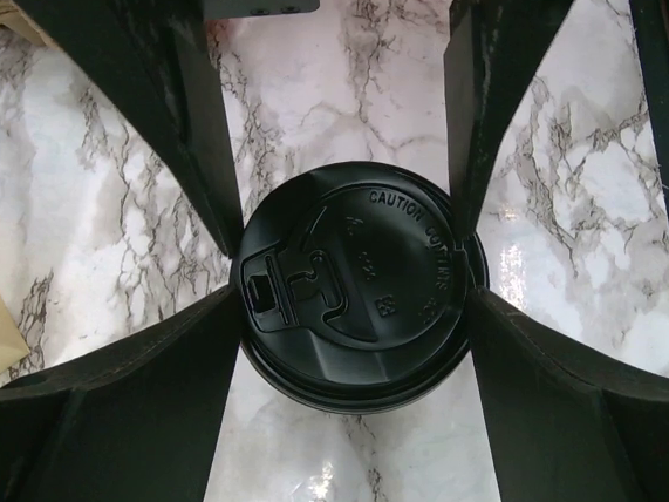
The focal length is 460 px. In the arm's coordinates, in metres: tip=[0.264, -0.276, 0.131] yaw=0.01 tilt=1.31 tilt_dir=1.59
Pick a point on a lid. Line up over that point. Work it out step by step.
Lid: at (352, 271)
Going straight down, the gripper lands at: (354, 299)
Gap right in the image ≈ -0.001 m
Gap up in the image ≈ 0.008 m
Image right, in the arm's axes = (cos(yaw), sin(yaw)) = (cos(0.01), sin(0.01)) = (1.000, 0.010)
Image up, in the arm's axes = (-sin(yaw), cos(yaw)) = (-0.010, 1.000)
Move = gap right × image right + gap up × image up = -0.001 × (1.000, 0.010) + 0.008 × (-0.010, 1.000) = (-0.001, 0.008) m
New position = tip + move = (0.264, -0.276) + (-0.001, 0.008) = (0.263, -0.268) m
Length of the move = √((-0.001)² + 0.008²) = 0.008 m
Lined up to begin with (within 0.02 m)? 0.008 < 0.02, so yes
